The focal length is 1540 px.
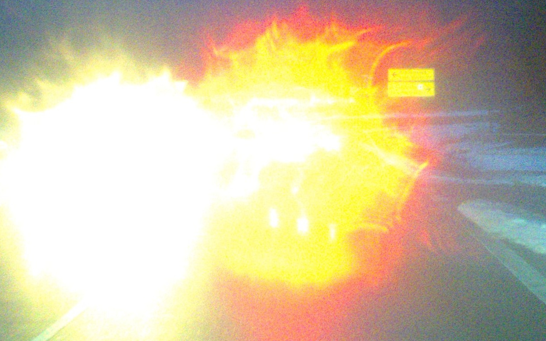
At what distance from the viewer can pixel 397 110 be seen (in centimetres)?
7280

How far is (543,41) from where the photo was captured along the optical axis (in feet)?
120

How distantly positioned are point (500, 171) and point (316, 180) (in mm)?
6608

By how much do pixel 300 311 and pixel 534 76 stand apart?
2546 cm

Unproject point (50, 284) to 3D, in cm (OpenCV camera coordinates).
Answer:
(-216, 110, 1503)

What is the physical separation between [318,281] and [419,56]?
58.3 meters

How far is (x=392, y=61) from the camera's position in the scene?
72.7 metres

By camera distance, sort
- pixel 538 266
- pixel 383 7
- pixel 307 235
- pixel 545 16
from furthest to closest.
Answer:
pixel 383 7
pixel 545 16
pixel 307 235
pixel 538 266

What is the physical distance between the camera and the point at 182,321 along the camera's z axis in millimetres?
12128

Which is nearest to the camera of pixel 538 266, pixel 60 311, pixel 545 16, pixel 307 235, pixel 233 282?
pixel 60 311

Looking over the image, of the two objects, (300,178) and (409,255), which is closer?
(300,178)

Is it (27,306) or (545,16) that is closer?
(27,306)

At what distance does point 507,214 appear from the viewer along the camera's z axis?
70.7 feet

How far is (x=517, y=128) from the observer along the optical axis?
55.0 meters

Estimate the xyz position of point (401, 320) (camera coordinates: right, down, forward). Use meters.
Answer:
(0.99, 1.14, 11.75)

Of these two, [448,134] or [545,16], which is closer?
[545,16]

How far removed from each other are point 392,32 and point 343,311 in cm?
6084

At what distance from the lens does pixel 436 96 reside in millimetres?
72550

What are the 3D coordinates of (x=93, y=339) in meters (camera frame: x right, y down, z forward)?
(-1.28, 1.19, 11.00)

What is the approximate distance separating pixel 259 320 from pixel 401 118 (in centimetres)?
6115

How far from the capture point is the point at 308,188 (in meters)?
33.1

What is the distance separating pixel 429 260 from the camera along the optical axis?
7267cm

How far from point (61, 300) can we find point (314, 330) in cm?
308
